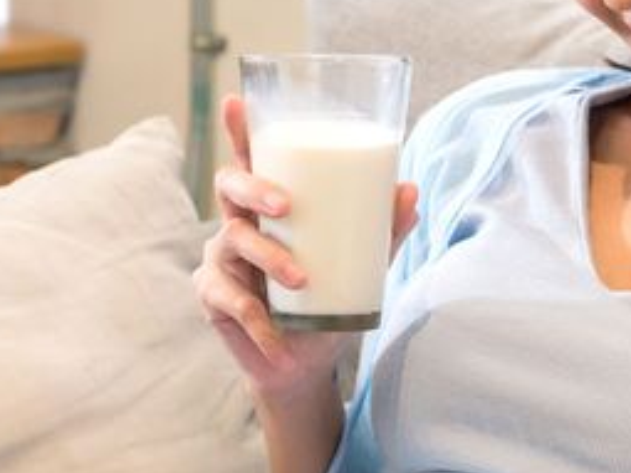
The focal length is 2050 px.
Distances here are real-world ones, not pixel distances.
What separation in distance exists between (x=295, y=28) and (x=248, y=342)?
131 cm

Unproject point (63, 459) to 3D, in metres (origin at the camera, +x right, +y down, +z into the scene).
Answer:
(-0.19, 0.16, 1.51)

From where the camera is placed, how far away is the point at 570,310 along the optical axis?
1.35 meters

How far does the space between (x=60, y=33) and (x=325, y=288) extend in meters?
1.92

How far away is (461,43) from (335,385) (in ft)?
1.45

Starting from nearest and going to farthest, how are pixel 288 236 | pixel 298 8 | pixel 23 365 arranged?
pixel 288 236 < pixel 23 365 < pixel 298 8

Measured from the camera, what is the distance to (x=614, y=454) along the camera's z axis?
128cm

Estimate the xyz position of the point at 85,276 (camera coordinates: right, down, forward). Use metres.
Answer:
(-0.18, 0.03, 1.61)

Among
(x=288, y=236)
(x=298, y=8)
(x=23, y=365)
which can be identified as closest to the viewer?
(x=288, y=236)

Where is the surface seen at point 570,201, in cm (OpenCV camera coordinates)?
(18, -2, 146)

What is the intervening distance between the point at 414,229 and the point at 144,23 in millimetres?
1436

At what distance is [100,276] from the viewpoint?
1621 mm

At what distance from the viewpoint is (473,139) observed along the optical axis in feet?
5.17

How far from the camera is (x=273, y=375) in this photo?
141 cm

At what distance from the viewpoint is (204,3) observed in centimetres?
279

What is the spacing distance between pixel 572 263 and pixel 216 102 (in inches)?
57.3

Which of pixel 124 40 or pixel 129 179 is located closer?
pixel 129 179

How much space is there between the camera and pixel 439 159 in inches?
62.2

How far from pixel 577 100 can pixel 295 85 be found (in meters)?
0.36

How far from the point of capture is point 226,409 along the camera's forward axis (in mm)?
1615

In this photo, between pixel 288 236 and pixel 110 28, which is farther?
pixel 110 28

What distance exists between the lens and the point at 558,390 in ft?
4.34

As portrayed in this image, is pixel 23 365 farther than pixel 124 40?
No
